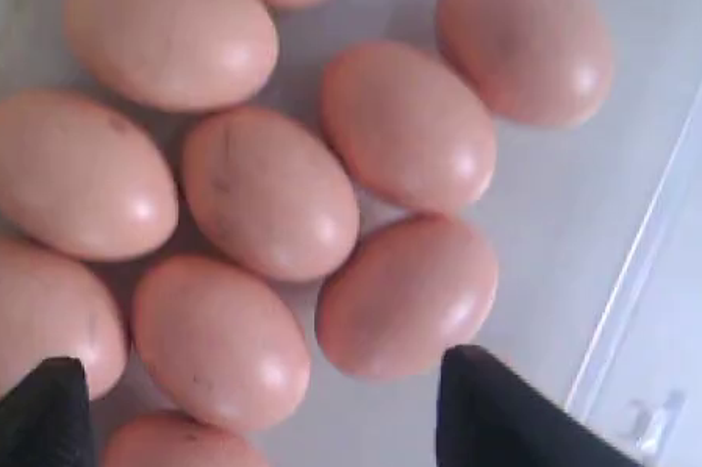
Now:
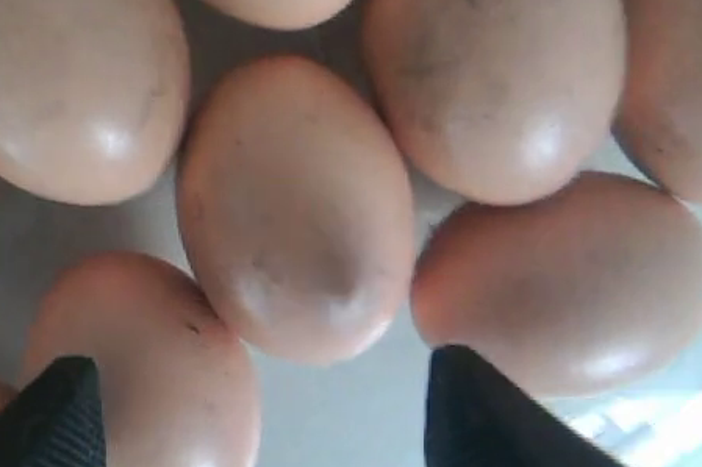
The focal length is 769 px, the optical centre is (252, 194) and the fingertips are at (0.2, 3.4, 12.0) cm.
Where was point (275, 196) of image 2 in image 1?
[186, 338]
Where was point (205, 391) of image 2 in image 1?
out of view
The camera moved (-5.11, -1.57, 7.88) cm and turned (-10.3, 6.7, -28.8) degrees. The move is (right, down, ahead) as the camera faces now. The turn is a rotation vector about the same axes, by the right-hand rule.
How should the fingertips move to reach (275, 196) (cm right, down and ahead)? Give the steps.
Same point in image 1: (186, 338)
Lens distortion: small
Without the rotation = (186, 338) rotated by (10.3, -6.7, 28.8) degrees = (71, 133)
Shift in x = 71 - 275 = -204 px
Pixels from centre = 71 - 252 = -181 px
Depth = (focal length * move right - pixels from centre * move ahead) / shift = (769 * (-5.11) - (-181) * 7.88) / (-204) = (-3929.59 - (-1426.28)) / (-204) = -2503.31 / (-204) = 12.3 cm
Right of the camera = (x - centre x) * depth / focal length = (275 - 252) * 12.3 / 769 = 0.4 cm
Down from the camera = (y - centre y) * depth / focal length = (196 - 194) * 12.3 / 769 = 0.0 cm
From the fingertips = (right, down, depth) - fingertips = (0.4, 0.0, 12.3) - (0.2, 3.4, 12.0) = (0.2, -3.4, 0.3) cm
Between the fingers? no
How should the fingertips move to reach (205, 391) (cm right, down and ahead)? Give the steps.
Same point in image 1: out of view, so can't triangulate
Depth: about 13.5 cm
Right of the camera = (x - centre x) * depth / focal length = (205 - 252) * 13.5 / 769 = -0.8 cm
Down from the camera = (y - centre y) * depth / focal length = (391 - 194) * 13.5 / 769 = 3.5 cm
From the fingertips = (right, down, depth) - fingertips = (-0.8, 3.5, 13.5) - (0.2, 3.4, 12.0) = (-1.0, 0.1, 1.5) cm
Between the fingers? maybe
